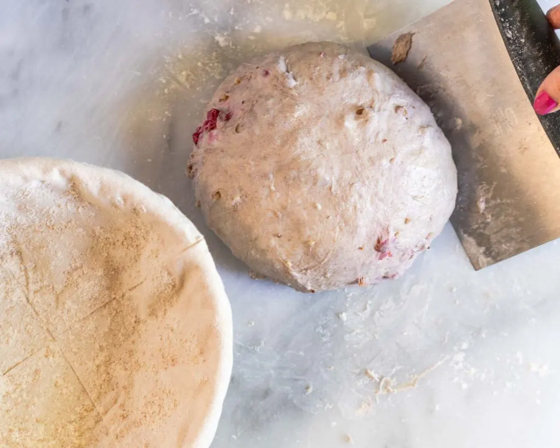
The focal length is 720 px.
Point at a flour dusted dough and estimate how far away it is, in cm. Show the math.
Position in the image: (323, 167)
Endpoints: (206, 118), (444, 221)
Span in the image = sqrt((444 - 206)^2 + (221 - 118)^2) = 259 px
Real span ≈ 16.2 cm
Distance from the camera = focal length * real span / span in the image = 720 * 16.2 / 259 = 45.0 cm
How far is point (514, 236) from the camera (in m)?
0.490
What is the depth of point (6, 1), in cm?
49.6
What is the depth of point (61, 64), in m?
0.502
